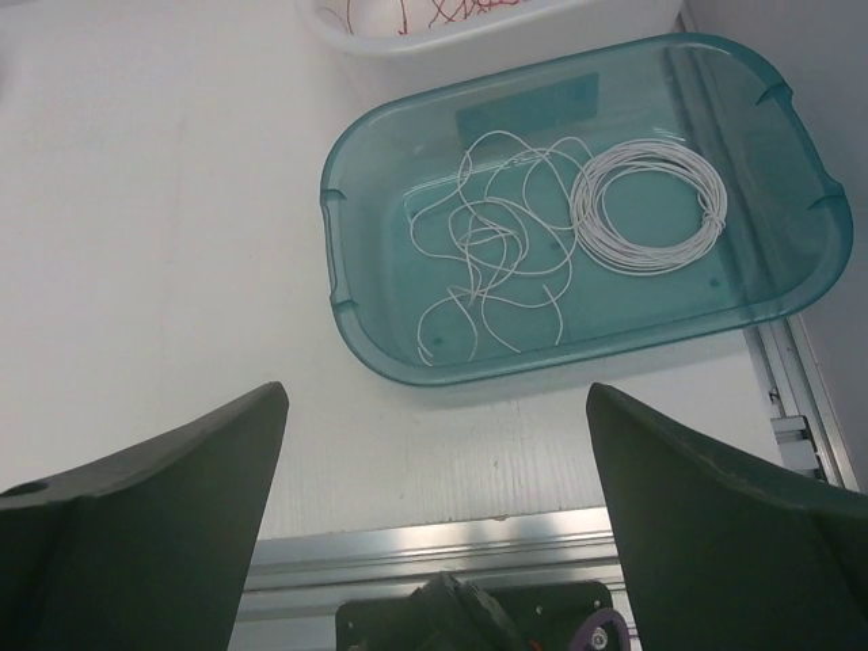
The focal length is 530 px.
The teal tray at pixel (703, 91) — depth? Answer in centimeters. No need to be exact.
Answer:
The depth is 46 cm.
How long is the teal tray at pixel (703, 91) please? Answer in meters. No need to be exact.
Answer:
I'd say 0.37 m.
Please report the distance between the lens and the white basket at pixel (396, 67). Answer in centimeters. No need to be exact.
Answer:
41 cm or so.
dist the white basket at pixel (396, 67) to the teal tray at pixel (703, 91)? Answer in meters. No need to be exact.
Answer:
They're about 0.27 m apart.
